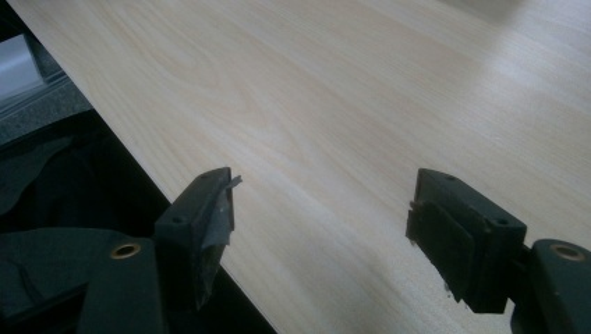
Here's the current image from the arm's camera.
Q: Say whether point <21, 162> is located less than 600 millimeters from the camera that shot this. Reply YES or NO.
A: YES
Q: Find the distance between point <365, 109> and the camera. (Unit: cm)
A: 17.2 centimeters
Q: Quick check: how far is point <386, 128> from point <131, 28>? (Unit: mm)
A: 197 millimeters
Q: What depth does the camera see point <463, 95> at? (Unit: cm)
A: 17.3 centimeters
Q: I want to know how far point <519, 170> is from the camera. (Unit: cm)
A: 14.7 centimeters
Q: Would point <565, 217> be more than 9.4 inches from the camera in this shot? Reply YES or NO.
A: NO
